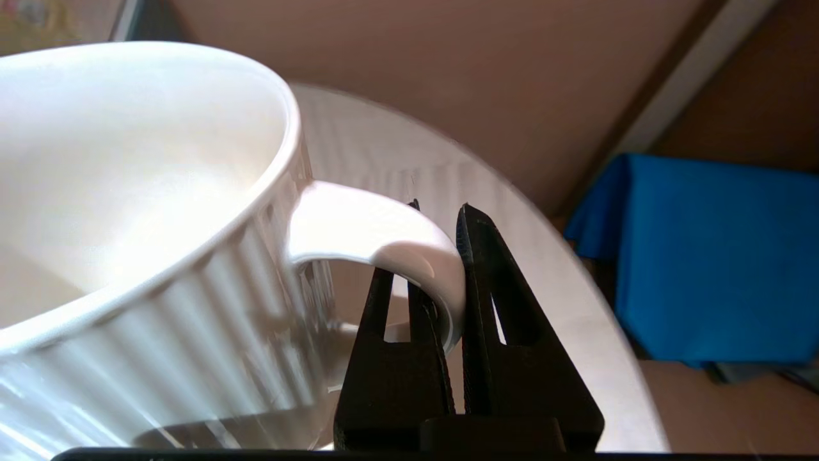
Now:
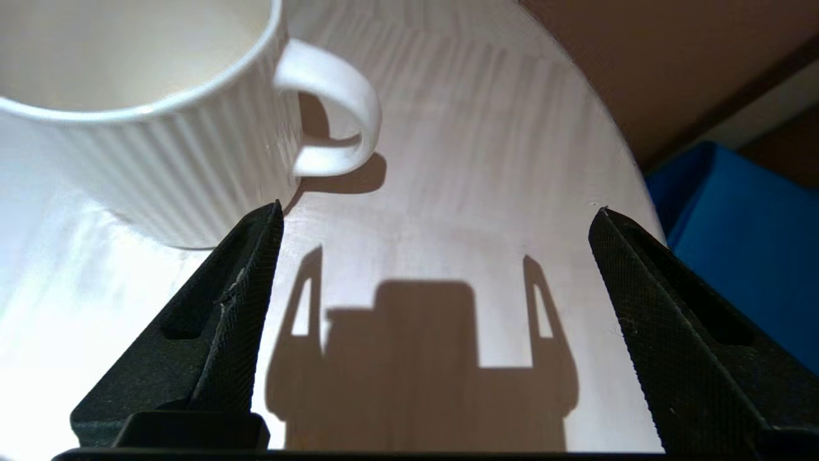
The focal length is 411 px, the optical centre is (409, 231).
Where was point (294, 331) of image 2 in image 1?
out of view
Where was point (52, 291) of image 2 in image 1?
out of view
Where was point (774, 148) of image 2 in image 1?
[679, 137]
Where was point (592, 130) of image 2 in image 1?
[508, 213]
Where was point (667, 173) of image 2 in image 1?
[600, 187]
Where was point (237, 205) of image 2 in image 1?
[240, 410]
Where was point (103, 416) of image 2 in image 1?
on the gripper
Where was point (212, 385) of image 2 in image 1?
on the gripper
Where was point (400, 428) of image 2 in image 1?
out of view
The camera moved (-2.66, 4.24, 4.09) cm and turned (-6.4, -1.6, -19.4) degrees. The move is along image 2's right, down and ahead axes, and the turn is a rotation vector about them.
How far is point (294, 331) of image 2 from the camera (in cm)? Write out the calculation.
In image 1: out of view, so can't triangulate
Estimated depth ≈ 17.6 cm
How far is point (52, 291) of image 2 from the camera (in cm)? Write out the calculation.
In image 1: out of view, so can't triangulate
Estimated depth ≈ 16.7 cm
